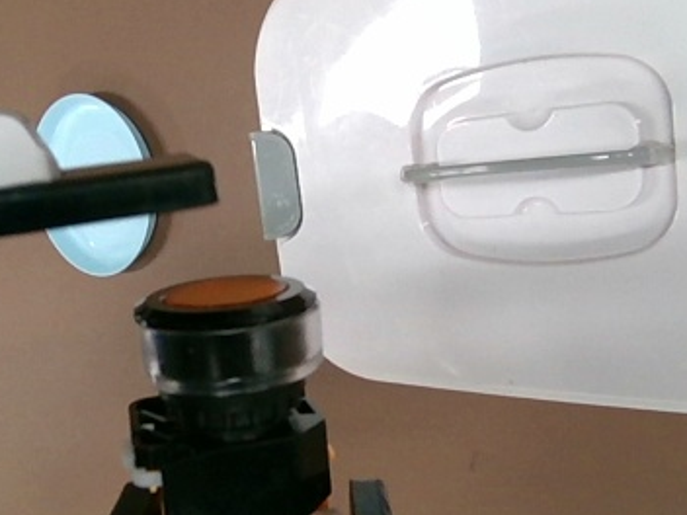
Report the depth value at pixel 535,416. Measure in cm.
55.7
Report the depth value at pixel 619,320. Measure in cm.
35.6
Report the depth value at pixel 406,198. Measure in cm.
40.0
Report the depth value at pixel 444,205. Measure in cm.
39.0
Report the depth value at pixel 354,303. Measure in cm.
43.3
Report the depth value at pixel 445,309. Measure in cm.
40.4
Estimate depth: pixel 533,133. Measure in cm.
35.9
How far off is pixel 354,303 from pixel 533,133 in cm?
14.0
